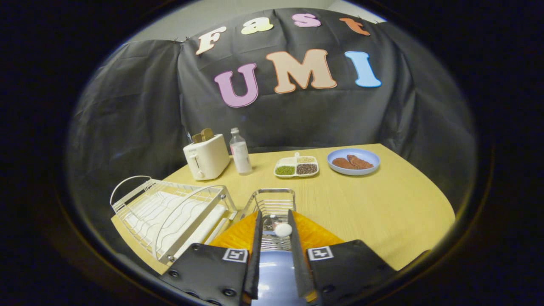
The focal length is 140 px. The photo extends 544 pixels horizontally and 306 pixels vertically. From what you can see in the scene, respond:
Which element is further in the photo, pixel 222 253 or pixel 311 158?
pixel 311 158

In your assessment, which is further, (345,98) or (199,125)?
(199,125)

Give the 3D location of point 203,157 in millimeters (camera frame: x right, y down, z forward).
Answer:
(-269, -3, 480)

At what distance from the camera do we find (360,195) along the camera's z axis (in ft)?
0.981

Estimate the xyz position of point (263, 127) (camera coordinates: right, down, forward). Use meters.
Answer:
(-0.067, -0.216, 0.828)

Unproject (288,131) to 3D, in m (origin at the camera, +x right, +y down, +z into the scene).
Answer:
(0.082, -0.181, 0.799)

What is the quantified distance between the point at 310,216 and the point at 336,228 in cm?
7.0

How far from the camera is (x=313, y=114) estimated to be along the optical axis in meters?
0.718

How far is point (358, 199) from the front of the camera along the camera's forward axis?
287 mm

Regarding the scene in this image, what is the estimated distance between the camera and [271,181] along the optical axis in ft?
1.492

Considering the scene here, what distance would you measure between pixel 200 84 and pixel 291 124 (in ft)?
2.506

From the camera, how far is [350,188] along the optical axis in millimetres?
338

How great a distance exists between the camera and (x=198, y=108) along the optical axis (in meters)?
0.867

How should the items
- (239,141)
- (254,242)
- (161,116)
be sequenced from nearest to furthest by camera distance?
(254,242)
(239,141)
(161,116)

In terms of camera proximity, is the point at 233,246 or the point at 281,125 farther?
the point at 281,125

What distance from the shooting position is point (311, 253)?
0.060m

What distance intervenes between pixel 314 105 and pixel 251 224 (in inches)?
29.44

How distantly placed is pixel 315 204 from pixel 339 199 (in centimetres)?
6.5

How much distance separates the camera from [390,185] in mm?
291

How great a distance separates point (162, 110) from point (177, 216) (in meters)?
0.955

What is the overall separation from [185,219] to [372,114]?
968 millimetres

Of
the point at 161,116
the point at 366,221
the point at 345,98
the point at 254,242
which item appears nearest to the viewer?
the point at 254,242

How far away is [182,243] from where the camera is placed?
137mm
